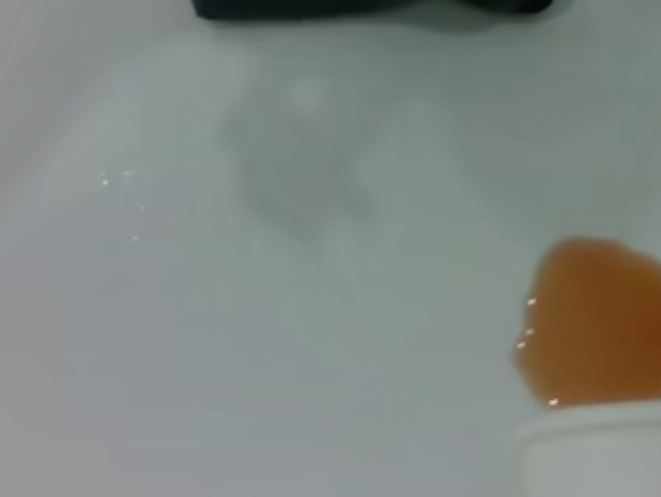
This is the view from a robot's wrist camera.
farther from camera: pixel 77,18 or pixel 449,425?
Pixel 77,18.
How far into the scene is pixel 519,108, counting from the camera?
13.1 in.
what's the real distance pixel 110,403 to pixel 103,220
1.9 in.
